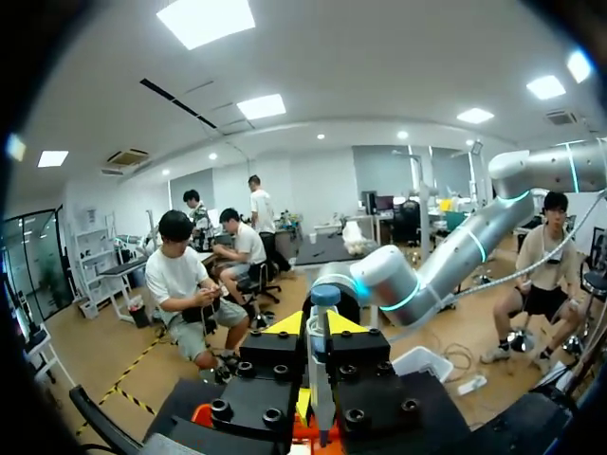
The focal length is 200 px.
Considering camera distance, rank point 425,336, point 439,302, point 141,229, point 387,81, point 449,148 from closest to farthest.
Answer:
point 439,302 < point 425,336 < point 387,81 < point 141,229 < point 449,148

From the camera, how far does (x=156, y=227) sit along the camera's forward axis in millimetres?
2325

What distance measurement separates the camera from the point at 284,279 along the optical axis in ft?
10.733

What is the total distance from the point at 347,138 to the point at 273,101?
2339 millimetres

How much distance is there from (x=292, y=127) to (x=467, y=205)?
4.005m

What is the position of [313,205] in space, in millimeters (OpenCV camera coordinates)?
(14, -769, 4882)

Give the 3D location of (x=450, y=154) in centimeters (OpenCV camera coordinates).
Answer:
(408.8, -247.0, 461.8)

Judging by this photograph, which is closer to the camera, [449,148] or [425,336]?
[425,336]

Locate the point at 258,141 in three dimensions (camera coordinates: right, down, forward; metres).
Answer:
(-1.077, -1.882, 3.571)

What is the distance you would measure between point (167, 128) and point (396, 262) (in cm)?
330.7

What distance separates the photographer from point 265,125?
119.11 inches

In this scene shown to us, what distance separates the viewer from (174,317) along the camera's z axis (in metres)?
0.963

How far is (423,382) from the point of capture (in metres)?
0.332

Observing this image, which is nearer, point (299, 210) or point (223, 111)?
point (223, 111)

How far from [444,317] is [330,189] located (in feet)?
12.904

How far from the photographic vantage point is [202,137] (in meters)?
2.897

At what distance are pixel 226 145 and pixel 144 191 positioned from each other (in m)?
3.088

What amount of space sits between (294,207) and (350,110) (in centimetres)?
271.5

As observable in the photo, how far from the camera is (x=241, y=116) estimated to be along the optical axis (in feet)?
8.167

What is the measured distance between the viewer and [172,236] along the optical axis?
2.899 ft

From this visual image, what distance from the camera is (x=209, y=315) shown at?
42.71 inches

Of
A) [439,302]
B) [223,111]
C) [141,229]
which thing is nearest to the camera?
[439,302]

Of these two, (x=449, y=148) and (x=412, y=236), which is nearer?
(x=412, y=236)
